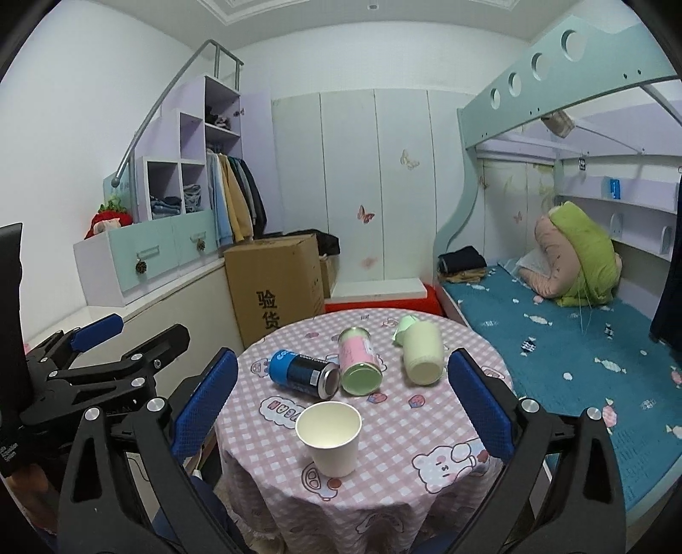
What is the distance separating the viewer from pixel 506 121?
0.939 metres

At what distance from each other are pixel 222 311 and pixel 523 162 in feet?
7.665

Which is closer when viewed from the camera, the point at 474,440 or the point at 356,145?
the point at 474,440

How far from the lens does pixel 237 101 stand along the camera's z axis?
1.574 metres

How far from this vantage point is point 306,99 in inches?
64.00

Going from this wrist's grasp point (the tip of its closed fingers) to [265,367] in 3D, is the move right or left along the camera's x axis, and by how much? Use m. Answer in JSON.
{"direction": "left", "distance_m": 0.159}

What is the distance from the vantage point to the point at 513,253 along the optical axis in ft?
5.840

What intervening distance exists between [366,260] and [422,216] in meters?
0.528

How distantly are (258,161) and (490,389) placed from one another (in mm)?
1979

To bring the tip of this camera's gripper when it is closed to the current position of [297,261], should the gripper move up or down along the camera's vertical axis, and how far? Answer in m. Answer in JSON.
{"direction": "up", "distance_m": 0.112}

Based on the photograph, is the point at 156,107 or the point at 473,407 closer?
the point at 473,407

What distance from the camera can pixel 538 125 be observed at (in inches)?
55.94

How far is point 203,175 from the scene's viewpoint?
1.295 metres

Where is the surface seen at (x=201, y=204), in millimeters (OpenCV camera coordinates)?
(-808, -424, 1341)

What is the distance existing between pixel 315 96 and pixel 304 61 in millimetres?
367

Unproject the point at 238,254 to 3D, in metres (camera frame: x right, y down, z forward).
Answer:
(-0.518, -0.115, 1.265)

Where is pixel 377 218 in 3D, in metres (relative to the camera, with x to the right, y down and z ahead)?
(0.265, -0.420, 1.854)

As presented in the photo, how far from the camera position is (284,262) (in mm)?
1247

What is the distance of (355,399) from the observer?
1.339 ft

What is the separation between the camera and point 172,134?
3.308ft

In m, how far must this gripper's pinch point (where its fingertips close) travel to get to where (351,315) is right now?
0.600

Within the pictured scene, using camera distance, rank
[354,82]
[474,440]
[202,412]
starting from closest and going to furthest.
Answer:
[202,412] < [474,440] < [354,82]

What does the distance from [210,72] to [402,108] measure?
1444 millimetres

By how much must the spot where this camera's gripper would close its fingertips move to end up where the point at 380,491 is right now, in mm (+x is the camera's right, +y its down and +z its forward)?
(46, 217, 102)

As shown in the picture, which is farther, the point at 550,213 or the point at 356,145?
the point at 356,145

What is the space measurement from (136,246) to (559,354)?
5.712ft

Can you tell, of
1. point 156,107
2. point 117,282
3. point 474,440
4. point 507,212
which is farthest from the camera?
point 507,212
